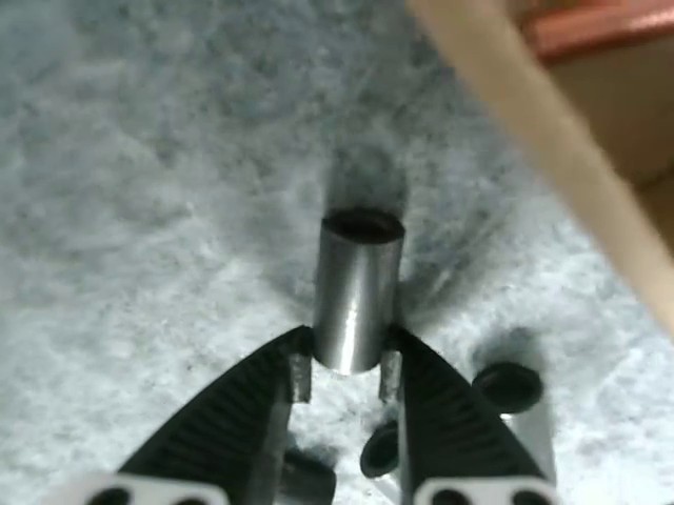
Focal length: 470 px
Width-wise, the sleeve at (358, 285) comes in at 2 cm.
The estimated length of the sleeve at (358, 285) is 4 cm.
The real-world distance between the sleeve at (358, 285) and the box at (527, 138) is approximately 5 cm.
